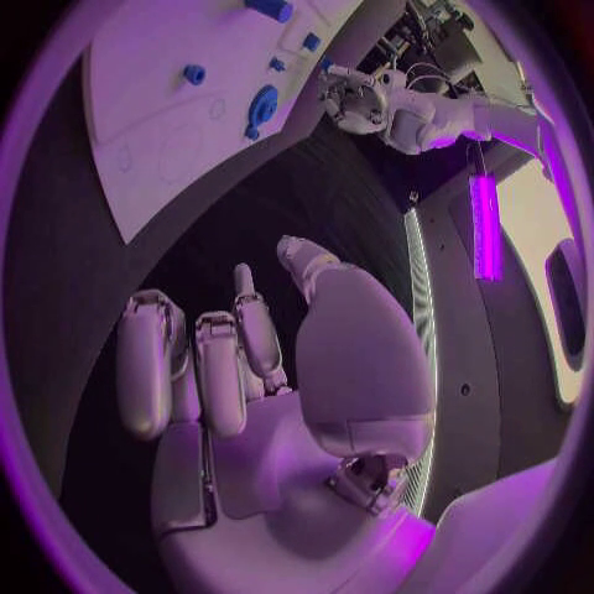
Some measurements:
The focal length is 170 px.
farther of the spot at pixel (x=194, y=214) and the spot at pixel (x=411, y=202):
the spot at pixel (x=411, y=202)
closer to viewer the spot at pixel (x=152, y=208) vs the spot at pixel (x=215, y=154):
the spot at pixel (x=152, y=208)
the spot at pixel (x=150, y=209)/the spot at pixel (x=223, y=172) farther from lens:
the spot at pixel (x=223, y=172)
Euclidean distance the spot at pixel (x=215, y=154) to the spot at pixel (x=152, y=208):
11 cm
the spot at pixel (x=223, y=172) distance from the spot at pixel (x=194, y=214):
9 cm
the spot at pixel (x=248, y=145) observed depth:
26 cm
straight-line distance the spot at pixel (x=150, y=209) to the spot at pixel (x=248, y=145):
21 cm
